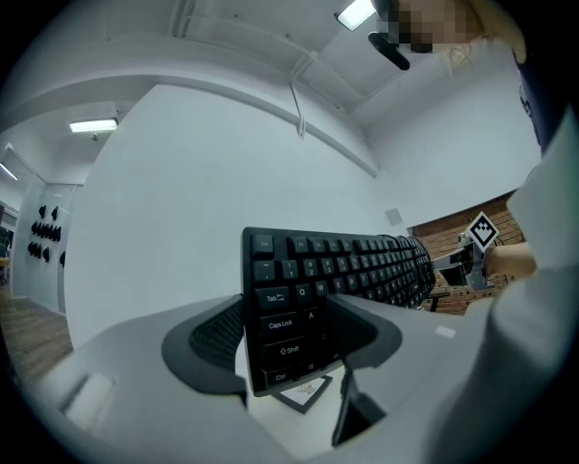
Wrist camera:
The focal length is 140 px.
* **closer one (the keyboard at (334, 272), pixel (215, 322)):** Pixel (215, 322).
* **which farther pixel (377, 182) vs pixel (303, 265):** Pixel (377, 182).
* **viewer distance to pixel (349, 339):** 0.060 meters.
* **Distance (the keyboard at (334, 272), pixel (215, 322)):** 0.087 meters.
* **depth order pixel (288, 112) vs pixel (191, 161) - farther:** Pixel (288, 112).
* **range to pixel (253, 159):** 0.590 meters.
